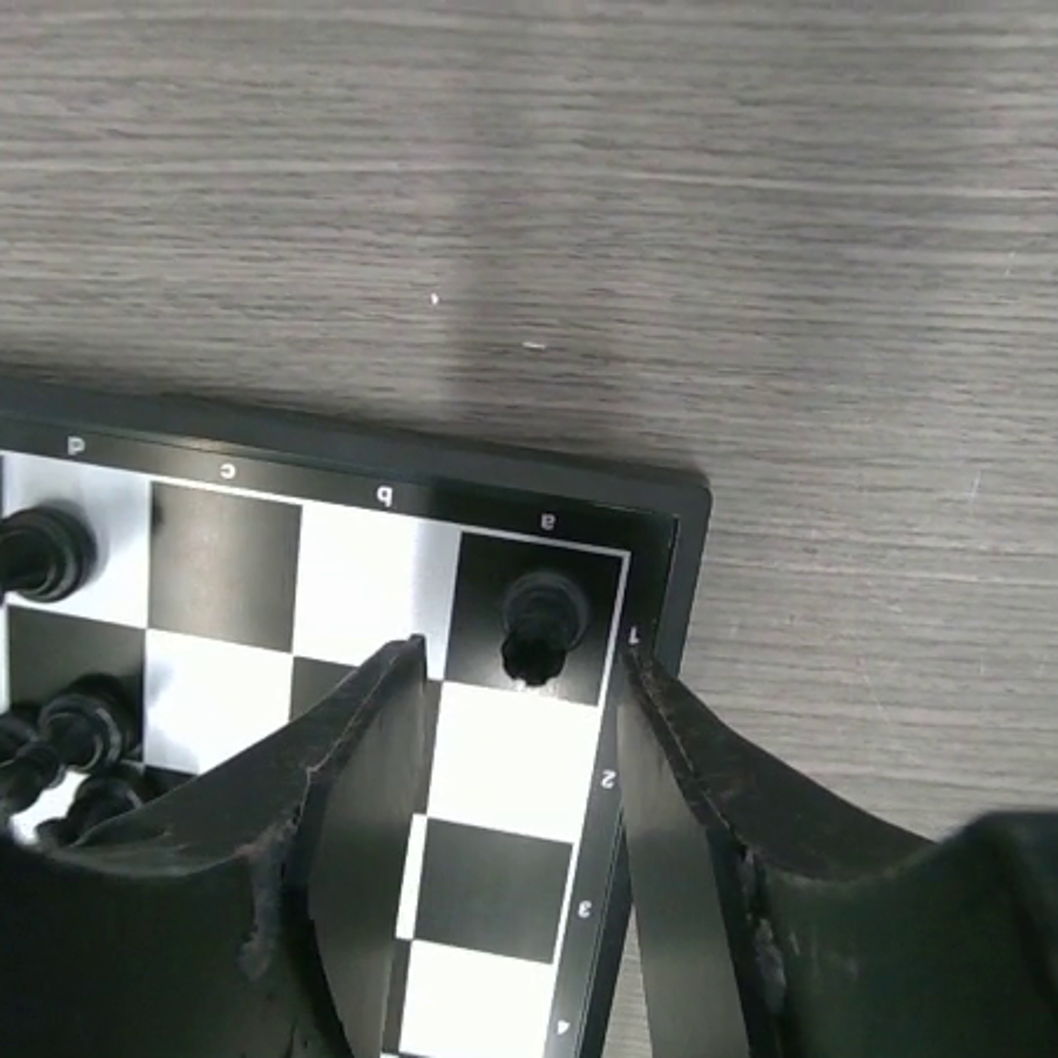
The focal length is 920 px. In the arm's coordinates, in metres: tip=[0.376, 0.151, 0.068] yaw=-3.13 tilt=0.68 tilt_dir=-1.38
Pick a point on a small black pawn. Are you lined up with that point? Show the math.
Small black pawn: pixel (43, 557)
Spot straight below the gripper: (522, 660)
Gap right in the picture ≈ -0.095 m
Gap up in the picture ≈ 0.013 m
Picture right, in the arm's axes = (cos(yaw), sin(yaw)) = (cos(-3.13), sin(-3.13)) = (-1.000, -0.012)
Picture up, in the arm's axes = (-sin(yaw), cos(yaw)) = (0.012, -1.000)
Move = gap right × picture right + gap up × picture up = -0.095 × (-1.000, -0.012) + 0.013 × (0.012, -1.000) = (0.095, -0.012) m
New position = tip + move = (0.376, 0.151) + (0.095, -0.012) = (0.471, 0.139) m
Distance to move = √(0.095² + (-0.012)²) = 0.096 m
Lined up (within 0.02 m)? 0.096 ≥ 0.02, so no
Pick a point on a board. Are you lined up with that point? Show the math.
Board: pixel (273, 540)
Spot straight below the gripper: (522, 660)
Gap right in the picture ≈ -0.054 m
Gap up in the picture ≈ 0.015 m
Picture right, in the arm's axes = (cos(yaw), sin(yaw)) = (cos(-3.13), sin(-3.13)) = (-1.000, -0.012)
Picture up, in the arm's axes = (-sin(yaw), cos(yaw)) = (0.012, -1.000)
Move = gap right × picture right + gap up × picture up = -0.054 × (-1.000, -0.012) + 0.015 × (0.012, -1.000) = (0.054, -0.014) m
New position = tip + move = (0.376, 0.151) + (0.054, -0.014) = (0.430, 0.137) m
Distance to move = √(0.054² + (-0.014)²) = 0.056 m
Lined up (within 0.02 m)? 0.056 ≥ 0.02, so no
